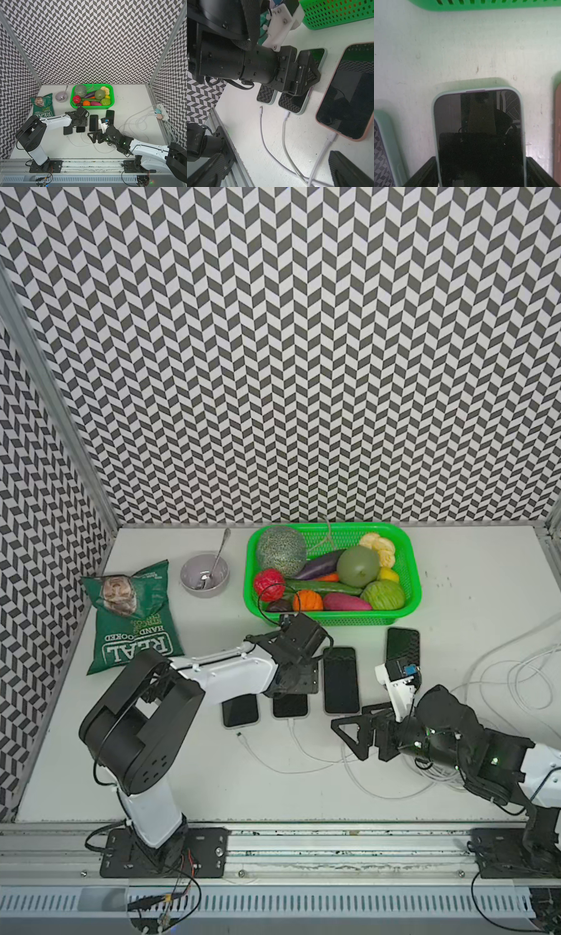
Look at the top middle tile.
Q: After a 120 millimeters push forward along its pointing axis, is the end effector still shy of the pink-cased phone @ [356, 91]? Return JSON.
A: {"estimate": false}
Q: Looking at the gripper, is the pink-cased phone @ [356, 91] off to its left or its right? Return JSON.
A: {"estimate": "right"}
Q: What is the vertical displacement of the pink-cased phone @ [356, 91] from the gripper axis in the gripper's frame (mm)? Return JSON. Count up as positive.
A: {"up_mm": 16}
